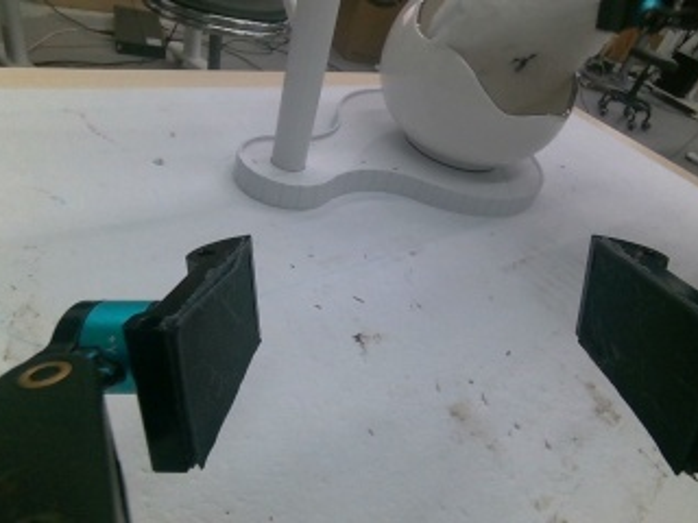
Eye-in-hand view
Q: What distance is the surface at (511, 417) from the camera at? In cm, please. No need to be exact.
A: 19 cm.
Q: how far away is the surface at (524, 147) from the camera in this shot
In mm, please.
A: 298 mm.
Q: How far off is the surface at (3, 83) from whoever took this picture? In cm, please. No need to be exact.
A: 29 cm.
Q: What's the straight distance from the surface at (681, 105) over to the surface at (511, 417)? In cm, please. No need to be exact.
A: 424 cm.
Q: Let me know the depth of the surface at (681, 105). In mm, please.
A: 3415 mm.
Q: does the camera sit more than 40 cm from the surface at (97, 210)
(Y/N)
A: N.
